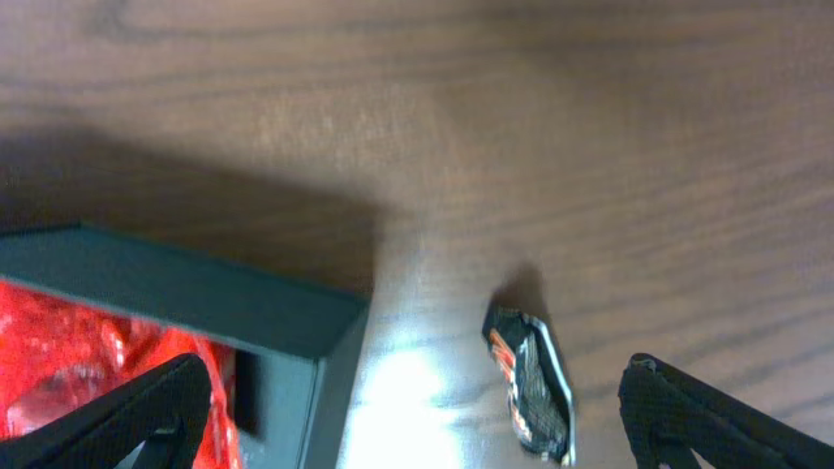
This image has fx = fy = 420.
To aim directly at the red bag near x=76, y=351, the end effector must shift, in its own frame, down.
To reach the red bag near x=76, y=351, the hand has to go left.
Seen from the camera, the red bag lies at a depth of 195 millimeters.
